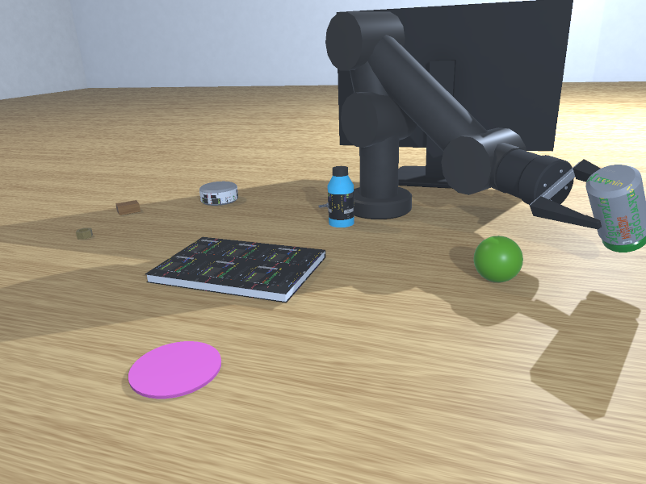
The book at column 239, row 269 and the jar at column 618, row 206 are 52.6 centimeters apart.
From the bottle at column 341, row 198 to the surface at column 159, row 357 it is 47.5 centimeters.
Ranking the jar at column 618, row 206 and the coaster at column 174, row 369 by depth, the farther comes out as the jar.
Comparing the bottle at column 341, row 198 with the book at column 239, row 269, the nearer to the camera is the book.
